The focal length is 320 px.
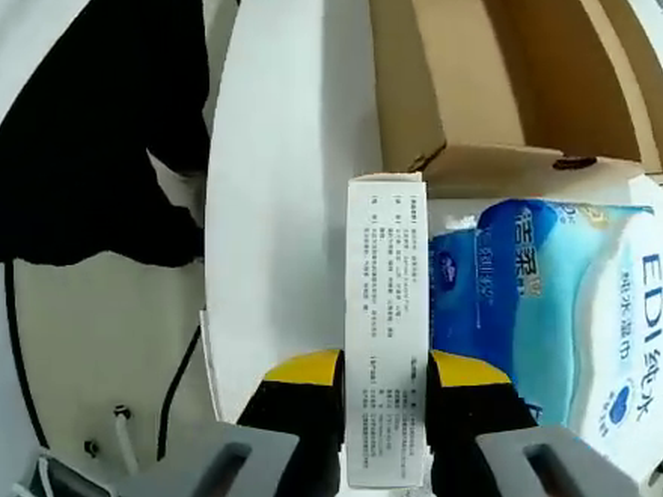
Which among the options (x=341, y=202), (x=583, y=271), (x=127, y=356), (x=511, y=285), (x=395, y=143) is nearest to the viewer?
(x=583, y=271)

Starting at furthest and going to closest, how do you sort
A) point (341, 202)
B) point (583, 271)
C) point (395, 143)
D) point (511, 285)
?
point (341, 202), point (395, 143), point (511, 285), point (583, 271)

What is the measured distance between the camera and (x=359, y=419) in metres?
0.098

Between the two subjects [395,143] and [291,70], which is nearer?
[395,143]

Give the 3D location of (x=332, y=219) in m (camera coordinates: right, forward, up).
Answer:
(0.000, 0.194, 0.018)

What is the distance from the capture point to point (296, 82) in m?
0.198

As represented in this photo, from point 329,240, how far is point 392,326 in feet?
0.326

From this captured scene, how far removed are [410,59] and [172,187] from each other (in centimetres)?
90.2

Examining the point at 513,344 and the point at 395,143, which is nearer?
the point at 513,344

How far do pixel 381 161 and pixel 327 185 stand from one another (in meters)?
0.040

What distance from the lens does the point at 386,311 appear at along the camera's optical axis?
0.331ft

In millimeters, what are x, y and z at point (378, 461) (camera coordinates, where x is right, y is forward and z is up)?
(14, 95, -77)

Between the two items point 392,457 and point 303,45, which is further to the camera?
point 303,45

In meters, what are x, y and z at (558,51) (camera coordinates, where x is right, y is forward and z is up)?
(0.181, 0.171, 0.157)

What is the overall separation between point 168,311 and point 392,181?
95.2 centimetres

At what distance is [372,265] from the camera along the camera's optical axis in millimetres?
104

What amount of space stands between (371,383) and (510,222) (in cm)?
7.6

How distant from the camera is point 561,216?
3.47 inches

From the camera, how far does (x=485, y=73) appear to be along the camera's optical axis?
21.1 centimetres

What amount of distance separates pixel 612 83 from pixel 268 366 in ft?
0.968

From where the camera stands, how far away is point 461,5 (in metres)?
0.217

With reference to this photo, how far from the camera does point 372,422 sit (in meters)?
0.097

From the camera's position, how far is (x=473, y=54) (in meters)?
0.212
